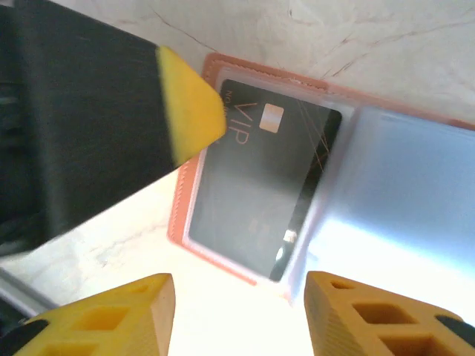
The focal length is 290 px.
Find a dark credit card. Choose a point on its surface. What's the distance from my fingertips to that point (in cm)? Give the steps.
Where the fingertips would meet: pixel (238, 288), depth ≈ 9.3 cm
Dark credit card: pixel (263, 170), depth ≈ 13.8 cm
Forward = object depth - fingertip depth = 13.8 - 9.3 = 4.5 cm
Right of the fingertips ≈ 1.2 cm
Down from the fingertips ≈ -3.9 cm
Straight-line distance = √(forward² + right² + down²) = √(4.5² + 1.2² + (-3.9)²) = 6.1 cm
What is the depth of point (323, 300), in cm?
7.5
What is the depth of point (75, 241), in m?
0.217
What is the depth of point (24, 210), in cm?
7.4
